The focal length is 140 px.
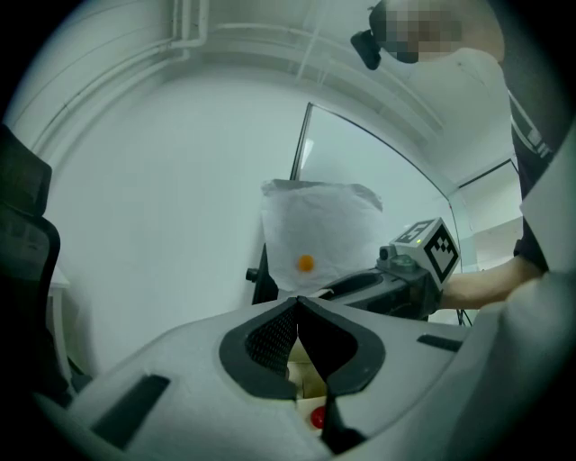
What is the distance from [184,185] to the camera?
0.743 feet

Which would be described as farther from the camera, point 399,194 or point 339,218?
point 399,194

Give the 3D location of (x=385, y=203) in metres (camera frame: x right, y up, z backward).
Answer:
(0.274, 0.080, -0.349)

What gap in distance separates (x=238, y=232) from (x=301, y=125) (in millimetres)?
365

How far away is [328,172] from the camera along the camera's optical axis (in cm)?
31.5

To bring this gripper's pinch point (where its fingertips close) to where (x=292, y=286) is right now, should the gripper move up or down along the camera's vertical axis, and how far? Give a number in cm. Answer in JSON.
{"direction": "down", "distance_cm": 4.2}

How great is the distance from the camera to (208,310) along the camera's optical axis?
0.182 m

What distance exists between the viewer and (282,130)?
328 millimetres

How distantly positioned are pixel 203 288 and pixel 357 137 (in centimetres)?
64.1

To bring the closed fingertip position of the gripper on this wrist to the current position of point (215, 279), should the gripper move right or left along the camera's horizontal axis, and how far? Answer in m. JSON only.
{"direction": "left", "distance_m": 0.133}

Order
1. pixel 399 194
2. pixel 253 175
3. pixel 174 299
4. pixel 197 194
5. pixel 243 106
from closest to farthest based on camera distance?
1. pixel 174 299
2. pixel 197 194
3. pixel 253 175
4. pixel 399 194
5. pixel 243 106

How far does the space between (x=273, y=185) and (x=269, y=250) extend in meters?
0.120

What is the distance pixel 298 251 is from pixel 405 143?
2502 mm

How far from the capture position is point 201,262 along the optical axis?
0.655ft

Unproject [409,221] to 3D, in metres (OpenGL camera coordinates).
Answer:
(0.390, 0.031, -0.371)

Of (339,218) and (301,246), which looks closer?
(301,246)

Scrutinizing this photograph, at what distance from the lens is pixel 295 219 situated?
253 millimetres

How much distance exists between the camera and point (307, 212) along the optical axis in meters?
0.263

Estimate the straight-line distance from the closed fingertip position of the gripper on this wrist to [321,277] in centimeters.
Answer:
14.3

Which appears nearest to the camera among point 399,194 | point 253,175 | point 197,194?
point 197,194

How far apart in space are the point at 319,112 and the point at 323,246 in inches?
19.41

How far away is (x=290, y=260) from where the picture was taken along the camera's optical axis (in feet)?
0.755

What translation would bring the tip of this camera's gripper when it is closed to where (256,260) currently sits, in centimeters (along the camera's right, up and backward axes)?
(-6.7, 0.2, -11.5)

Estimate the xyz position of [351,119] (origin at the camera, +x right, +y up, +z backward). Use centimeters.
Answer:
(63.3, 118.2, -114.1)

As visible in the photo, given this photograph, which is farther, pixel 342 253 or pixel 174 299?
pixel 342 253

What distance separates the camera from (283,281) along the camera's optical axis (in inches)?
8.31

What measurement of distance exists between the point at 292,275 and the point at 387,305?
148 millimetres
